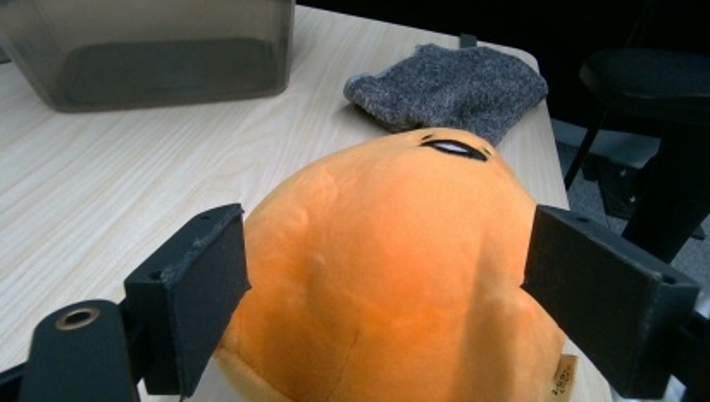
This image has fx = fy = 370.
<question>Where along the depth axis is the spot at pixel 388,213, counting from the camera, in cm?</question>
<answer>11.1</answer>
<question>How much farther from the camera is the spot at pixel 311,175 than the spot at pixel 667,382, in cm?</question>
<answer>6.4</answer>
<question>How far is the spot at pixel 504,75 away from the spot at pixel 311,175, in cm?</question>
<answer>28.9</answer>
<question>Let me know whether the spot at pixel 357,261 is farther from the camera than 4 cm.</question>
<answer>Yes</answer>
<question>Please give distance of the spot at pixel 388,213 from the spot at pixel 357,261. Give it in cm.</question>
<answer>1.7</answer>
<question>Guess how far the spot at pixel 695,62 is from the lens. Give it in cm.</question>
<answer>33.1</answer>
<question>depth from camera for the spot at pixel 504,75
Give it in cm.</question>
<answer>34.8</answer>
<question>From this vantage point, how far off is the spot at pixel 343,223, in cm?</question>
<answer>11.4</answer>
